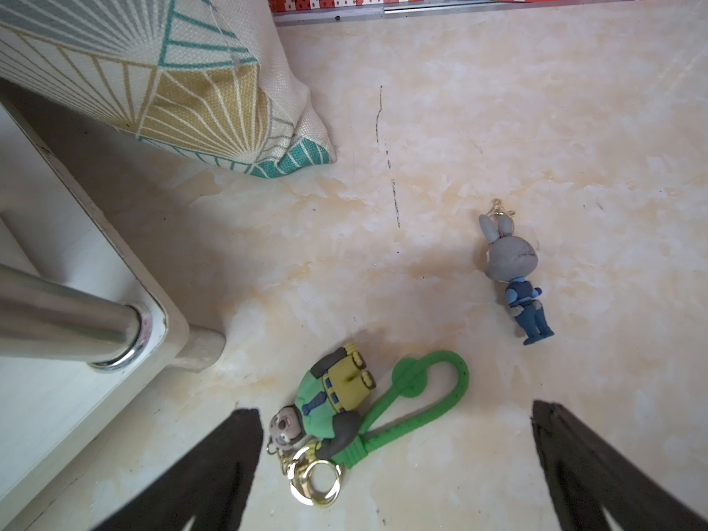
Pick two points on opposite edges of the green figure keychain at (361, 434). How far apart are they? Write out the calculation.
Real size ~ 12.3 cm
Edge pixels: (290, 489), (461, 358)
Apparent size = sqrt((461 - 290)**2 + (489 - 358)**2) = 215 px
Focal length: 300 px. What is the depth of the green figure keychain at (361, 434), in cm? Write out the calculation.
Depth = focal length * real size / apparent size = 300 * 12.3 / 215 = 17.2 cm
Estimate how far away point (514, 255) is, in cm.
18.9
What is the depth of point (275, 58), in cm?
21.2
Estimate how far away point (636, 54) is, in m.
0.30
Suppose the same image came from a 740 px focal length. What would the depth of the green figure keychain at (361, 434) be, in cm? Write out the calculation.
Depth = focal length * real size / apparent size = 740 * 12.3 / 215 = 42.3 cm
